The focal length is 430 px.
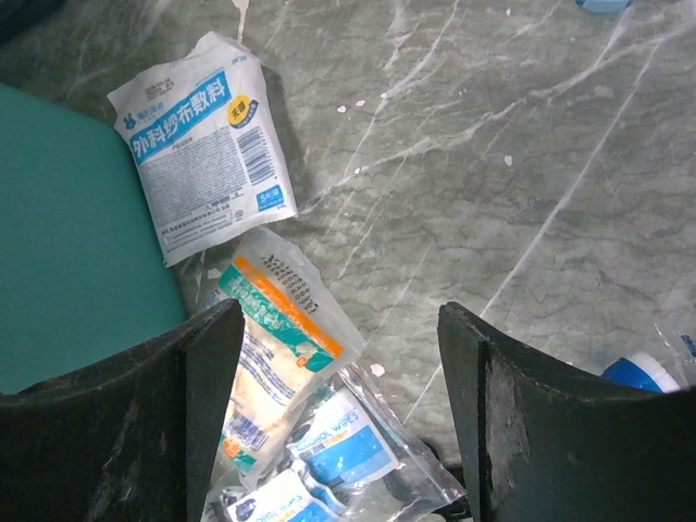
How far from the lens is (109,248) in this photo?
0.688ft

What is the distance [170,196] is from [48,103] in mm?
70

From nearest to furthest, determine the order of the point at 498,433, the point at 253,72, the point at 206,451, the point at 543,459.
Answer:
the point at 543,459
the point at 498,433
the point at 206,451
the point at 253,72

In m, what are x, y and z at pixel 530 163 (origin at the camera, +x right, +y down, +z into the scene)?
(0.088, -0.048, 0.216)

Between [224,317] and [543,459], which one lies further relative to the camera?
[224,317]

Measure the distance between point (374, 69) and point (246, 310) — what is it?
0.483 feet

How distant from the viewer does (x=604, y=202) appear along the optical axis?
209 millimetres

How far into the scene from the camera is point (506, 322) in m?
0.22

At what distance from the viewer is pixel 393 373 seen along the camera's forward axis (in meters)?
0.23

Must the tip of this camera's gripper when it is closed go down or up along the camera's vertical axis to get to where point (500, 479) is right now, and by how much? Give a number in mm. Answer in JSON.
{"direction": "down", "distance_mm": 29}

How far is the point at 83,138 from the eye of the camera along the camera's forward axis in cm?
21.6

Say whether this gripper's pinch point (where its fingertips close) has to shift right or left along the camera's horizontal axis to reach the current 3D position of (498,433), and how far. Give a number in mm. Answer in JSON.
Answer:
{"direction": "right", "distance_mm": 33}

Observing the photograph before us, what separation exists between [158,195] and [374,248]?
0.415 feet

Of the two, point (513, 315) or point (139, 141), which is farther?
point (139, 141)

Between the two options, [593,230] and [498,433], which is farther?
[593,230]

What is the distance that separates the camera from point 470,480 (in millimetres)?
111

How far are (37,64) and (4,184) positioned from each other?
164mm

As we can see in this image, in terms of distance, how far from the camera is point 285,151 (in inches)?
9.60

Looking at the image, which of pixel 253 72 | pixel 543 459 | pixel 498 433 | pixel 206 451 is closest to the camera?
pixel 543 459

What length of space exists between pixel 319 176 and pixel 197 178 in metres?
0.07

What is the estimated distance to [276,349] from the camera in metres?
0.22

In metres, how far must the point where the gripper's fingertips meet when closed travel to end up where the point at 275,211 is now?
0.09

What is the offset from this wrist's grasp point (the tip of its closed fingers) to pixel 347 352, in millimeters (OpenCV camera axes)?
(-1, 31, 67)

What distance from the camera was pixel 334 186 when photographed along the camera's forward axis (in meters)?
0.24

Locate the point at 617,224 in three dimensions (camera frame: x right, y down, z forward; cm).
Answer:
(12.8, -1.6, 20.8)

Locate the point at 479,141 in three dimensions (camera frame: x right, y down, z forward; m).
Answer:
(0.064, -0.060, 0.221)

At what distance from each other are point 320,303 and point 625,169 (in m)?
0.17
